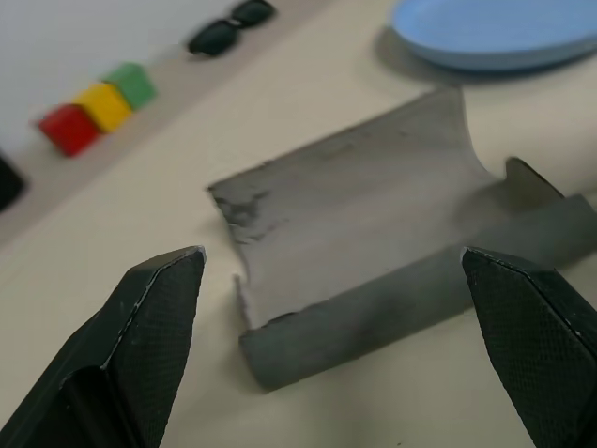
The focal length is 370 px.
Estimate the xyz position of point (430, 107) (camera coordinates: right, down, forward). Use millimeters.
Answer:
(70, -62, 195)

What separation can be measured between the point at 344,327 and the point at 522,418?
74 millimetres

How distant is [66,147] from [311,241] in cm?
31.9

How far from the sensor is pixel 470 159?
21.3 centimetres

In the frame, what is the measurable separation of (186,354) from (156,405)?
0.019 meters

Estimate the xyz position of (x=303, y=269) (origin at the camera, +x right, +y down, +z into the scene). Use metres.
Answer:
(0.003, 0.024, 0.196)

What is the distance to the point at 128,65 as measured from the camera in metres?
0.418

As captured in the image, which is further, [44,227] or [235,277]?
[44,227]

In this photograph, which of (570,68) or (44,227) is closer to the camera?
(570,68)

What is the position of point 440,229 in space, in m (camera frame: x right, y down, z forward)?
(0.072, 0.003, 0.187)

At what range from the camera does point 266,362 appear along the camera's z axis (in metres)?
0.142

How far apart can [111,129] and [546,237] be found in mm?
416

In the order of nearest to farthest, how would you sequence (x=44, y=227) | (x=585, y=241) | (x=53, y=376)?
(x=53, y=376) < (x=585, y=241) < (x=44, y=227)

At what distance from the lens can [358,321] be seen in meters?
0.143

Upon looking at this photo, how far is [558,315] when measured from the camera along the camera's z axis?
0.065 meters

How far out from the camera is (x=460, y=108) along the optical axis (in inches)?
7.80

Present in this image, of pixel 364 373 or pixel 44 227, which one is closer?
pixel 364 373

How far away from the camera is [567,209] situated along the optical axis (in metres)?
0.145

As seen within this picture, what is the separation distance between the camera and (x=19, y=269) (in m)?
0.281

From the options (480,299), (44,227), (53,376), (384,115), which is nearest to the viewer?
(53,376)

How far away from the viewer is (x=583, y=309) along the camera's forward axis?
65 millimetres

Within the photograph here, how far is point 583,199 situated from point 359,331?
103 mm

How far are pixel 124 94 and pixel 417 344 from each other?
0.405m
